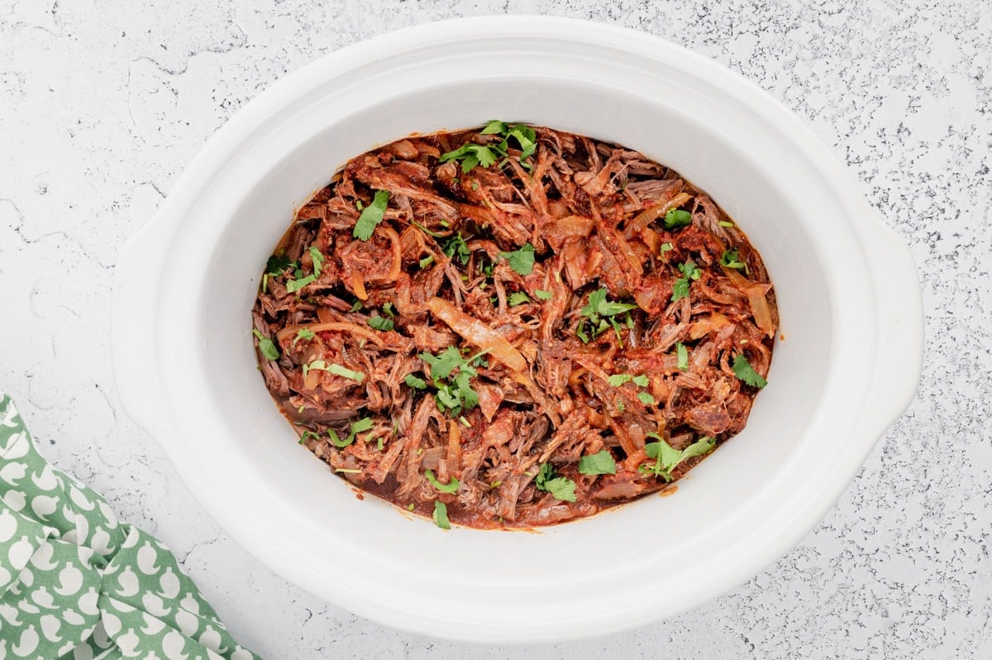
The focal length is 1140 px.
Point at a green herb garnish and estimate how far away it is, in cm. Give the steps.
Location: (673, 455)
Edge pixels: (638, 468), (715, 442)
Size in pixels = sqrt((715 - 638)**2 + (468 - 442)**2) = 81 px
True size ~ 3.8 cm
Depth = focal length * true size / size in pixels = 1140 * 3.8 / 81 = 53.5 cm
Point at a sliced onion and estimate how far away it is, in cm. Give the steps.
Location: (477, 333)
Edge pixels: (428, 299), (526, 367)
Size in pixels = sqrt((526 - 428)**2 + (367 - 299)**2) = 119 px
True size ~ 5.5 cm
Depth = focal length * true size / size in pixels = 1140 * 5.5 / 119 = 52.7 cm
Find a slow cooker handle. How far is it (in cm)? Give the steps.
Location: (893, 327)
Edge pixels: (867, 204), (893, 423)
Size in pixels = sqrt((893 - 867)**2 + (423 - 204)**2) = 221 px
True size ~ 9.1 cm
Depth = focal length * true size / size in pixels = 1140 * 9.1 / 221 = 46.9 cm
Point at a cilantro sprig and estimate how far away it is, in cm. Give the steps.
Location: (495, 149)
Edge pixels: (440, 160), (536, 135)
Size in pixels = sqrt((536 - 440)**2 + (160 - 135)**2) = 99 px
True size ~ 4.5 cm
Depth = focal length * true size / size in pixels = 1140 * 4.5 / 99 = 51.8 cm
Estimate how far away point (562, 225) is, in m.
0.523
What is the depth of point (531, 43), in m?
0.466
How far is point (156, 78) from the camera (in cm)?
57.7
